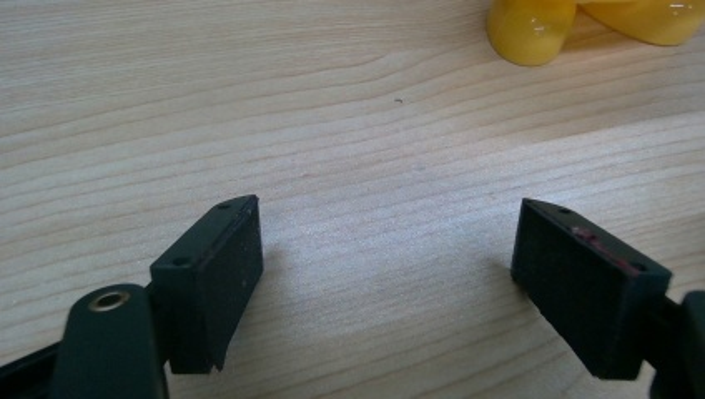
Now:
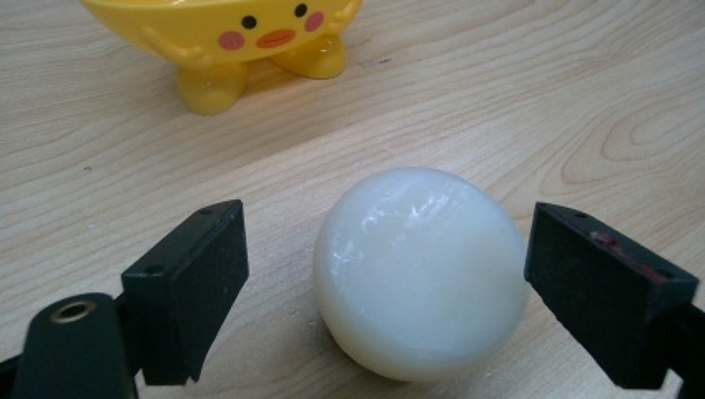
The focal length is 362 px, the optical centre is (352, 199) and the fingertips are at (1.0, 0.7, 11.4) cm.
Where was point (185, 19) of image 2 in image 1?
out of view
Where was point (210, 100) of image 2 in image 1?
[536, 47]
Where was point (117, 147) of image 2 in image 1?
[427, 83]
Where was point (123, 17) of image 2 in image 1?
out of view
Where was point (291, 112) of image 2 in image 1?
[627, 79]
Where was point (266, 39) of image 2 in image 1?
out of view
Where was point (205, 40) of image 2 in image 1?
out of view
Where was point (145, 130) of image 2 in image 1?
[455, 70]
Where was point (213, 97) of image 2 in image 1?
[542, 44]
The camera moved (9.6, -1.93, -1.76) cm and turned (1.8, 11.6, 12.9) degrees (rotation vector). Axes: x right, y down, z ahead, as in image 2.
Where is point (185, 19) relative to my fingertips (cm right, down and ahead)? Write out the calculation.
Match in image 1: out of view, so can't triangulate
Depth ~ 12.9 cm
Right of the camera = (x - centre x) * depth / focal length = (185 - 352) * 12.9 / 362 = -6.0 cm
Down from the camera = (y - centre y) * depth / focal length = (19 - 199) * 12.9 / 362 = -6.4 cm
Offset = (right, down, depth) - fingertips = (-6.0, -6.4, 12.9) - (1.0, 0.7, 11.4) = (-7.0, -7.1, 1.5) cm
Between the fingers? no
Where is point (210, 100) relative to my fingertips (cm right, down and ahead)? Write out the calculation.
Match in image 1: (536, 47)
Lens distortion: small
With the camera's turn undone = (536, 47) rotated by (-1.8, -11.6, -12.9) degrees = (417, 43)
Disparity in x = 417 - 210 = 207 px
Pixels from centre = 417 - 352 = 65 px
Depth = (focal length * move right - pixels from centre * move ahead) / disparity = (362 * 9.6 - 65 * (-1.76)) / 207 = (3475.2 - (-114.4)) / 207 = 3589.6 / 207 = 17.3 cm
Right of the camera = (x - centre x) * depth / focal length = (210 - 352) * 17.3 / 362 = -6.8 cm
Down from the camera = (y - centre y) * depth / focal length = (100 - 199) * 17.3 / 362 = -4.7 cm
Offset = (right, down, depth) - fingertips = (-6.8, -4.7, 17.3) - (1.0, 0.7, 11.4) = (-7.8, -5.4, 5.9) cm
Between the fingers? no
